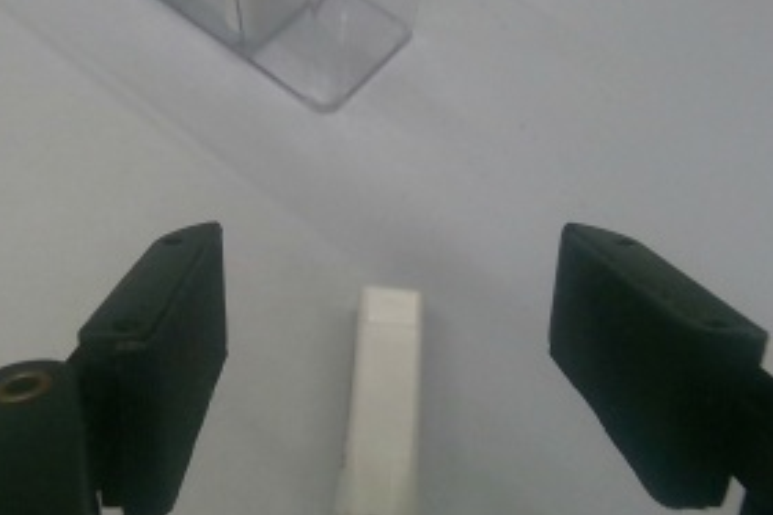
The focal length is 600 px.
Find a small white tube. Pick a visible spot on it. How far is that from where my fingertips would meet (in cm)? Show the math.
Where the fingertips would meet: pixel (372, 263), depth ≈ 11.2 cm
Small white tube: pixel (380, 417), depth ≈ 16.2 cm
Forward = object depth − fingertip depth = 16.2 − 11.2 = 5.0 cm
Right of the fingertips ≈ 0.6 cm
Down from the fingertips ≈ 4.5 cm
Total distance = √(forward² + right² + down²) = √(5.0² + 0.6² + 4.5²) = 6.8 cm
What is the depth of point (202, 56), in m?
0.24
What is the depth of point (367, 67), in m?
0.23
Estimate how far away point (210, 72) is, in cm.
23.8
